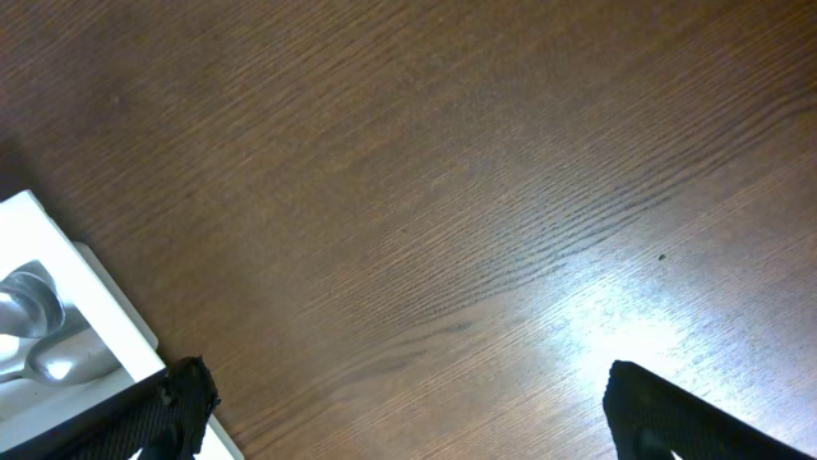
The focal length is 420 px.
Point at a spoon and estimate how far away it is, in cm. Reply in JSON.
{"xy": [69, 358], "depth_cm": 24.8}
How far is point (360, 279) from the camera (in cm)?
27.1
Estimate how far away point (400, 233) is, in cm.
26.7
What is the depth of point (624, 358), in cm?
29.6
